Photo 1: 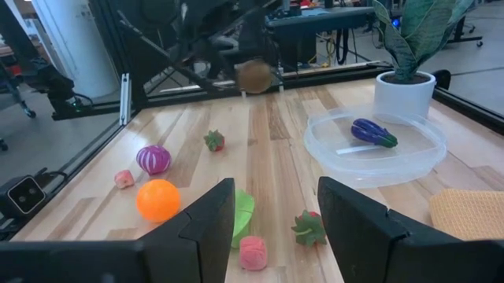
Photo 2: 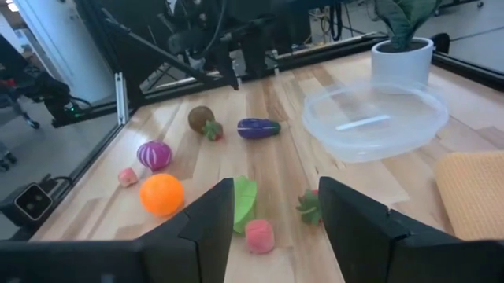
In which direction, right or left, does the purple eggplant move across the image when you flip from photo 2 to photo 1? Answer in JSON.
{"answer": "right"}
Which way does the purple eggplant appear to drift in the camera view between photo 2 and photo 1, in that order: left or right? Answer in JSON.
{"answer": "right"}
